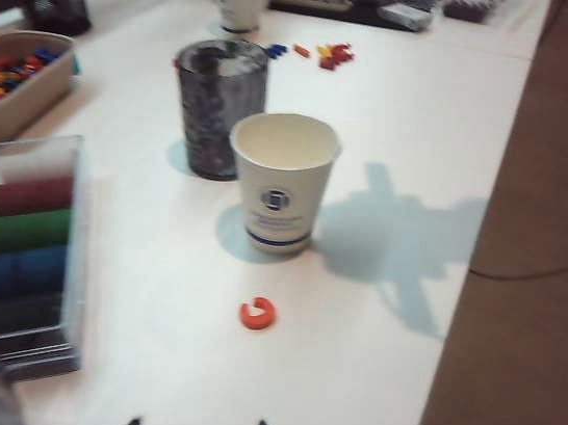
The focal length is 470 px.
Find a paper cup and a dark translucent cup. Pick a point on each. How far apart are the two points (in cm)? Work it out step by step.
Paper cup: at (287, 153), depth ≈ 35.6 cm
Dark translucent cup: at (233, 99), depth ≈ 37.4 cm
Difference across the image ≈ 6.2 cm
Depth difference = 37.4 − 35.6 = 1.8 cm
Total distance = √(difference across the image² + depth difference²) = √(6.2² + 1.8²) = 6.5 cm
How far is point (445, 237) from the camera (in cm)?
37.3
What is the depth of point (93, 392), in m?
0.277
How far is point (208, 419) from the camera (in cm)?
26.6
